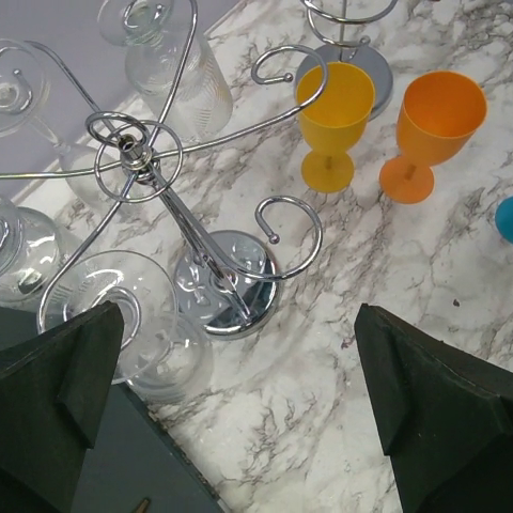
Which direction, right or left, gets the yellow goblet seen at 325,130 over to the orange goblet seen at 444,102?
A) left B) right
Answer: B)
If the gripper travels 30 inches the way it's pointing, do its fingertips pass the point level with the yellow goblet seen at 325,130?
A) No B) Yes
Answer: B)
